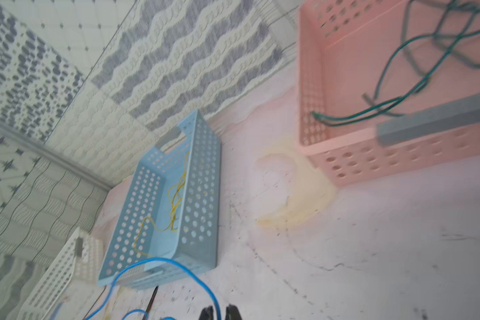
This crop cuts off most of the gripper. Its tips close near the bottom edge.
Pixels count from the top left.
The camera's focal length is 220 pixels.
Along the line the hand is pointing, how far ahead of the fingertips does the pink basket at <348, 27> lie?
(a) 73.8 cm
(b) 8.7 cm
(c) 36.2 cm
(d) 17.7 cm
c
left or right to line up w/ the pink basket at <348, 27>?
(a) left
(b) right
b
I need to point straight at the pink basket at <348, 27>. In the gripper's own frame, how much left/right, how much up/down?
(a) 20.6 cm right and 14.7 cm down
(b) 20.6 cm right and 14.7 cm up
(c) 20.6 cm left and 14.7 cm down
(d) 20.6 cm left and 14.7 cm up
b
